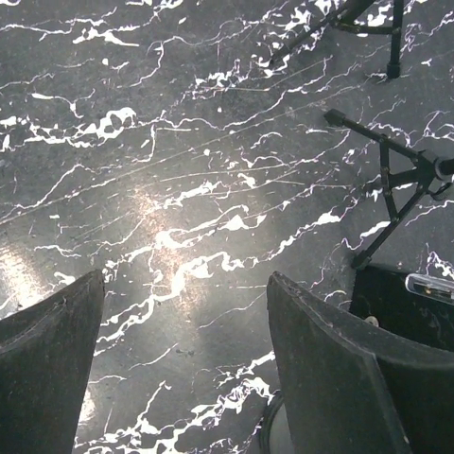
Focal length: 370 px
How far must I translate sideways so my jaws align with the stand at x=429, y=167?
23.2 cm right

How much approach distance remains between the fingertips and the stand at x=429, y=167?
19.2 cm

